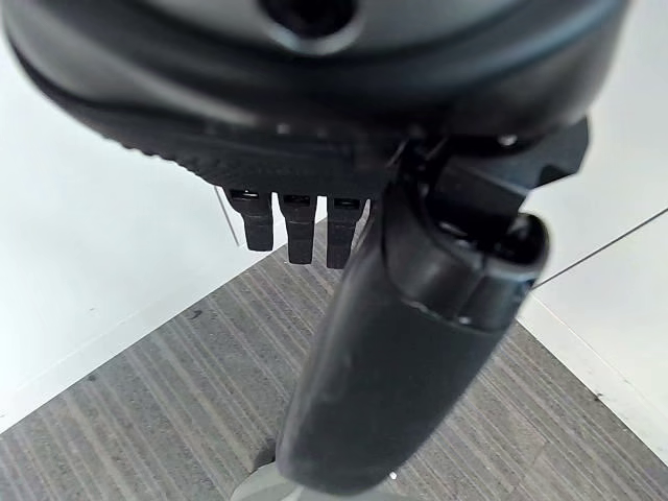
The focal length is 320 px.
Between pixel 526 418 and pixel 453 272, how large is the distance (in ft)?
2.510

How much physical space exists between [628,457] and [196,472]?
833 millimetres

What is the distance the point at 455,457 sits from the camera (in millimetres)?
608

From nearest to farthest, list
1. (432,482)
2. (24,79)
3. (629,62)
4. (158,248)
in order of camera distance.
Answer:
(24,79)
(629,62)
(158,248)
(432,482)

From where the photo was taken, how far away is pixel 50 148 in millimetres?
290

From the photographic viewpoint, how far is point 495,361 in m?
0.698

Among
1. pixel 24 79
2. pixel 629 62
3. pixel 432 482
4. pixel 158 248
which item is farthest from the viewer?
pixel 432 482

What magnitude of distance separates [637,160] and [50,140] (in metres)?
0.629

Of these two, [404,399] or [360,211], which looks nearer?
[404,399]

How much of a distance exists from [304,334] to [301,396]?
23.39 inches

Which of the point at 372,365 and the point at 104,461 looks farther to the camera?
the point at 104,461

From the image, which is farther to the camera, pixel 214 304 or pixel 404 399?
pixel 214 304

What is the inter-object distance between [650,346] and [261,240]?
68.1 cm

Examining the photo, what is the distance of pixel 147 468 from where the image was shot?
1.758 feet

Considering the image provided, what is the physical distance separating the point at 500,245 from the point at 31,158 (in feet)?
1.310

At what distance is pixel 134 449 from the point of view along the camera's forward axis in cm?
54.4

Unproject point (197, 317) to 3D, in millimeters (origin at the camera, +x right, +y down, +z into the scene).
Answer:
(-311, 113, 656)

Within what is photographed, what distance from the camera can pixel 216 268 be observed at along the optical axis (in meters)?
0.637

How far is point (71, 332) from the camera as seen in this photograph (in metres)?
0.483

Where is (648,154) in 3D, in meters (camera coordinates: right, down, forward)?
(0.355, -0.128, 0.372)

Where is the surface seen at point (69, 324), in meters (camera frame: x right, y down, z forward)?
(-0.411, 0.090, 0.467)

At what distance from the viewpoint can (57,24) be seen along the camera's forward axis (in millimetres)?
37

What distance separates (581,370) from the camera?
67.7 centimetres
